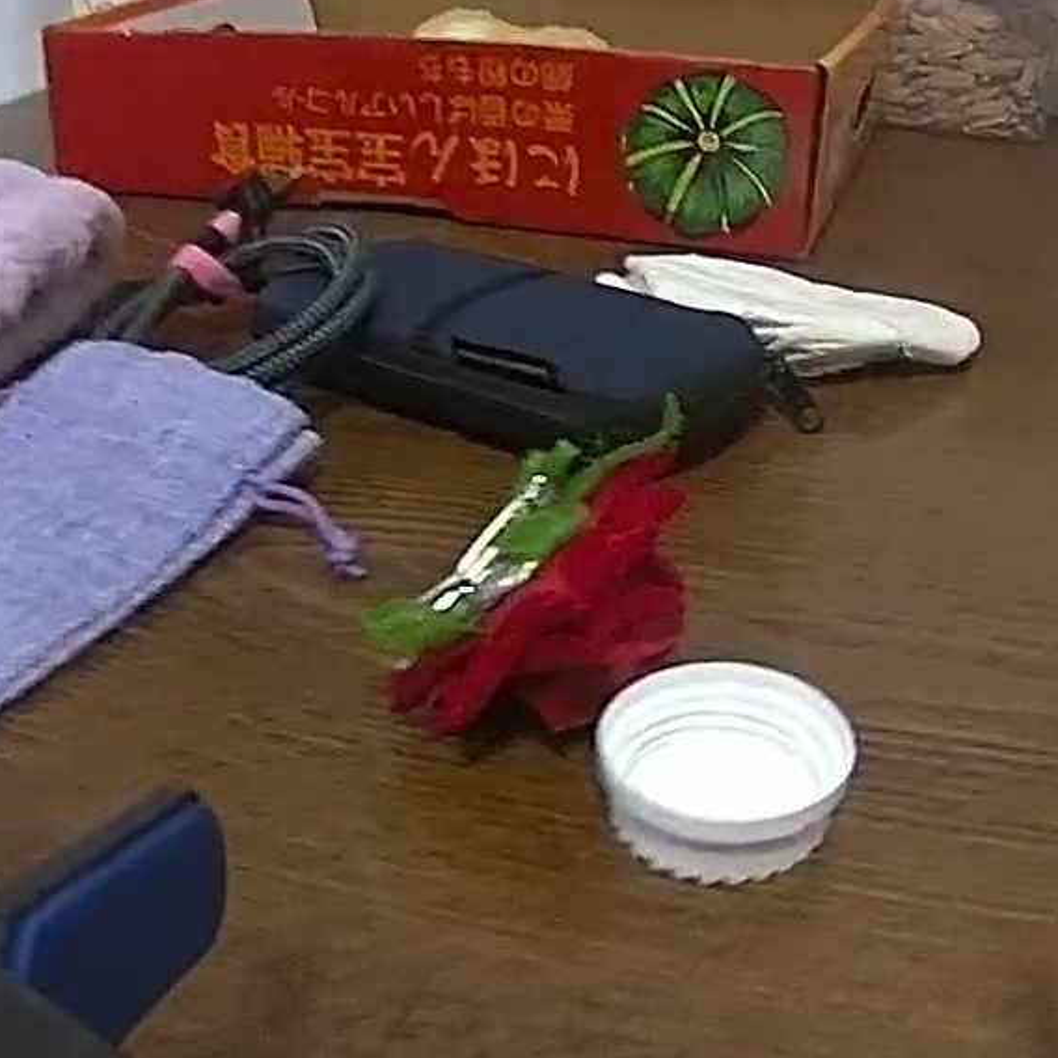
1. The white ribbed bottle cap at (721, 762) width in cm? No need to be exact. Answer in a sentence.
The physical width of the white ribbed bottle cap at (721, 762) comes out to 4 cm.
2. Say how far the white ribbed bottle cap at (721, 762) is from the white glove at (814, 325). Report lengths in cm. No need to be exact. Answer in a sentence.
The 3D distance between the white ribbed bottle cap at (721, 762) and the white glove at (814, 325) comes to 19 cm.
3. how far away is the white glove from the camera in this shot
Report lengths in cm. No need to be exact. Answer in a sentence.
The range from the camera to the white glove is 38 cm.
